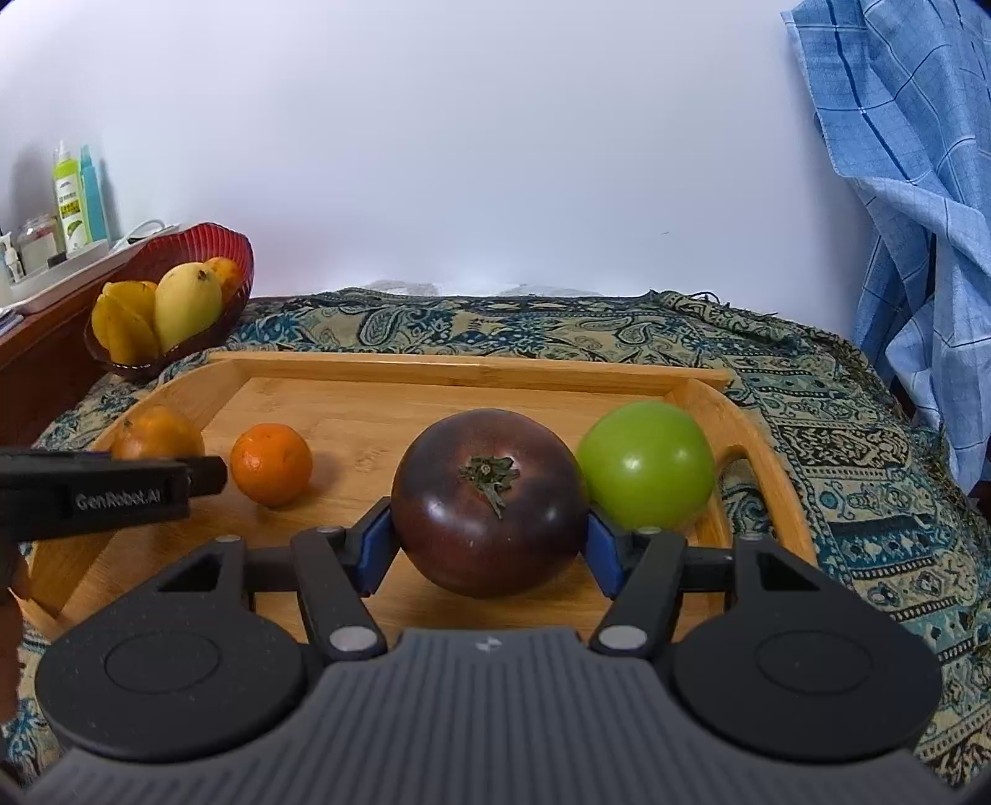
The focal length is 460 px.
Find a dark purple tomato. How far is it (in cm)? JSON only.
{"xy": [490, 501], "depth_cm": 11.5}
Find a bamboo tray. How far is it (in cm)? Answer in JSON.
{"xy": [359, 409], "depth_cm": 28.0}
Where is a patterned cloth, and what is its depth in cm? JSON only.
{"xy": [861, 507], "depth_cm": 19.5}
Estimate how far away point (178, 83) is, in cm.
45.0
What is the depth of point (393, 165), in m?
0.509
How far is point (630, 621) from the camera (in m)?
0.061
